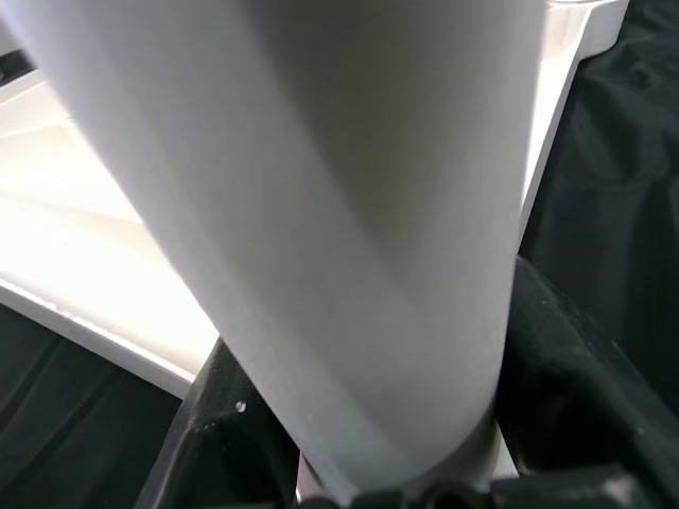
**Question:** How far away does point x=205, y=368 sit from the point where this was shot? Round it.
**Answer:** 7 cm

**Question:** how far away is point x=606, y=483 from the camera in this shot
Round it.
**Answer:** 5 cm

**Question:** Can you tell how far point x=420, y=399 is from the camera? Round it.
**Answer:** 6 cm

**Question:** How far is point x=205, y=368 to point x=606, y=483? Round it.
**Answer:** 6 cm

